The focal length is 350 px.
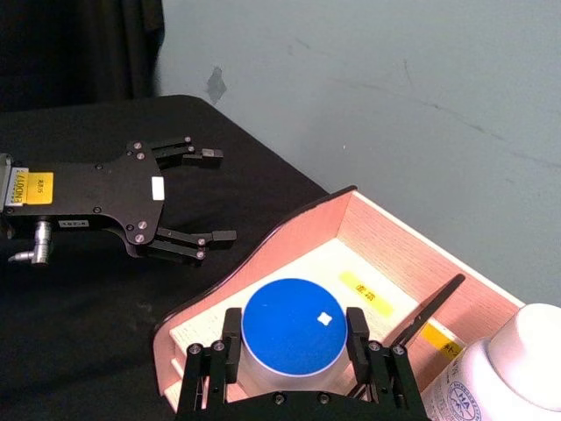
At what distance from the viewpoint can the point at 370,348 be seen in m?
0.140

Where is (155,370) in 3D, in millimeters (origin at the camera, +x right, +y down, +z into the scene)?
(-88, 115, 246)

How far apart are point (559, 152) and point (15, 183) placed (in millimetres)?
440

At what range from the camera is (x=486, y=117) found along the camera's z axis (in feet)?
1.150

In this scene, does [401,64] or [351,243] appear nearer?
[351,243]

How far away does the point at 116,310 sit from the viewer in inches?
12.71

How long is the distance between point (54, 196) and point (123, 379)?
0.155 metres

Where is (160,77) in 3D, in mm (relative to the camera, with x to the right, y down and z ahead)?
(-300, -341, 880)

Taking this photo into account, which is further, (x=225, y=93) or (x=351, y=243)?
(x=225, y=93)

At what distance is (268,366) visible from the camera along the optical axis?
0.140 meters

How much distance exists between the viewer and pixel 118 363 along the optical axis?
0.285 m

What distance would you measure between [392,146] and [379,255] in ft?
0.655

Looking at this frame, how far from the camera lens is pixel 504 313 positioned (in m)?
0.232

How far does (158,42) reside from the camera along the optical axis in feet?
2.736

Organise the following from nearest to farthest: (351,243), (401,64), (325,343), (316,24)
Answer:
1. (325,343)
2. (351,243)
3. (401,64)
4. (316,24)

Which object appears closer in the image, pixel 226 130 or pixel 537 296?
pixel 537 296

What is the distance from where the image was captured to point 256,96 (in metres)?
0.618

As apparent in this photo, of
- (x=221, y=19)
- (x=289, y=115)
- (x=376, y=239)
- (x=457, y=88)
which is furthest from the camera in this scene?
(x=221, y=19)

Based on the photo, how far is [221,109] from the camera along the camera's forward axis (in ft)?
2.341

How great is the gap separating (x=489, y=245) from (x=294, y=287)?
12.68 inches

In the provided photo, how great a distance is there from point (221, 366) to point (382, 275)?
20.2cm

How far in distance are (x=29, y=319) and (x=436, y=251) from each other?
13.61 inches

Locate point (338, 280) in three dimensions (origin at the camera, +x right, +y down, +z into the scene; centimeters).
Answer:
(5.0, 5.8, 28.7)
